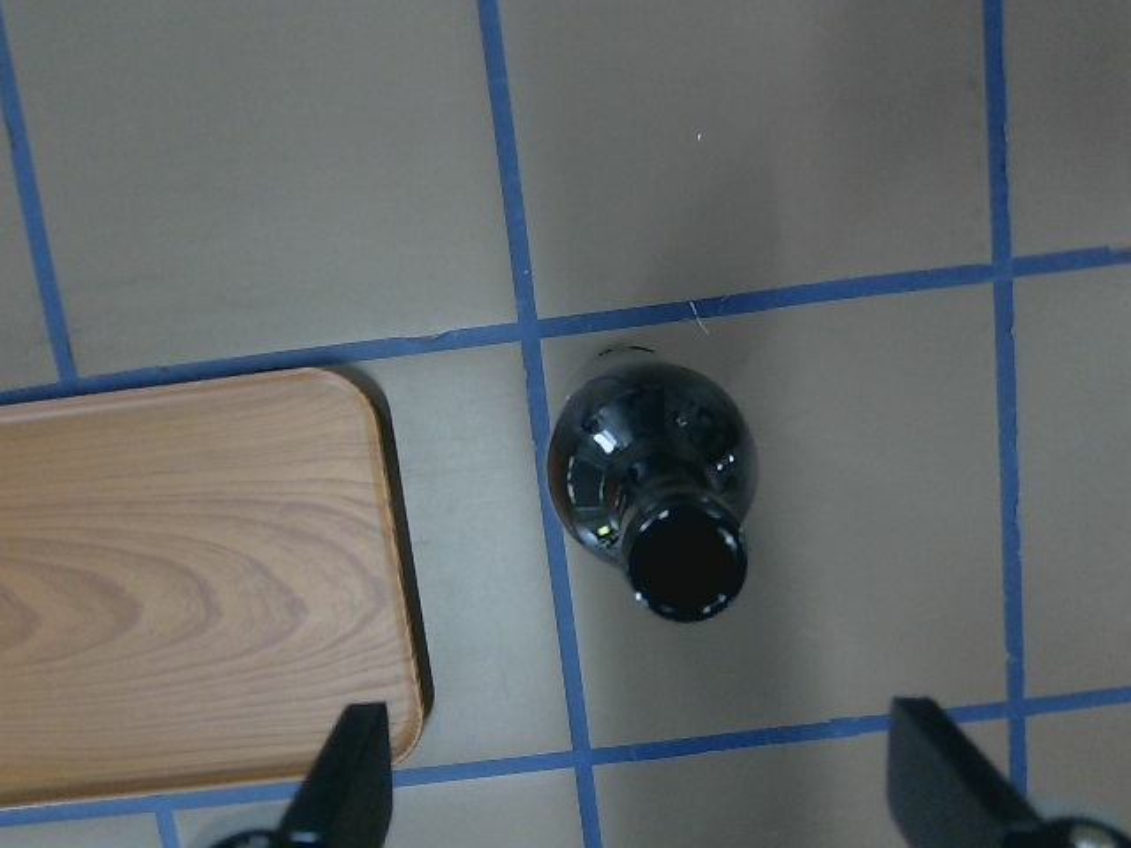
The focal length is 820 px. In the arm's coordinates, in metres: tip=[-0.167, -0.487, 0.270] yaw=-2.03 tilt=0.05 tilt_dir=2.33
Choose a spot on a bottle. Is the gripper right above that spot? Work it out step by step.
Bottle: pixel (684, 442)
Spot straight below the gripper: (613, 549)
Error right in the image ≈ 0.022 m
Error up in the image ≈ 0.039 m
Image right, in the arm's axes = (cos(yaw), sin(yaw)) = (cos(-2.03), sin(-2.03)) = (-0.443, -0.896)
Image up, in the arm's axes = (-sin(yaw), cos(yaw)) = (0.896, -0.443)
Move = error right × image right + error up × image up = 0.022 × (-0.443, -0.896) + 0.039 × (0.896, -0.443) = (0.025, -0.037) m
New position = tip + move = (-0.167, -0.487) + (0.025, -0.037) = (-0.142, -0.524) m
Distance to move = √(0.025² + (-0.037)²) = 0.045 m
Lined up (within 0.02 m)? 0.045 ≥ 0.02, so no
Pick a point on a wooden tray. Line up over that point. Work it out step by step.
Wooden tray: pixel (202, 590)
Spot straight below the gripper: (613, 549)
Error right in the image ≈ -0.217 m
Error up in the image ≈ -0.071 m
Image right, in the arm's axes = (cos(yaw), sin(yaw)) = (cos(-2.03), sin(-2.03)) = (-0.443, -0.896)
Image up, in the arm's axes = (-sin(yaw), cos(yaw)) = (0.896, -0.443)
Move = error right × image right + error up × image up = -0.217 × (-0.443, -0.896) + (-0.071) × (0.896, -0.443) = (0.033, 0.226) m
New position = tip + move = (-0.167, -0.487) + (0.033, 0.226) = (-0.134, -0.261) m
Distance to move = √(0.033² + 0.226²) = 0.228 m
Lined up to begin with (within 0.02 m)? 0.228 ≥ 0.02, so no
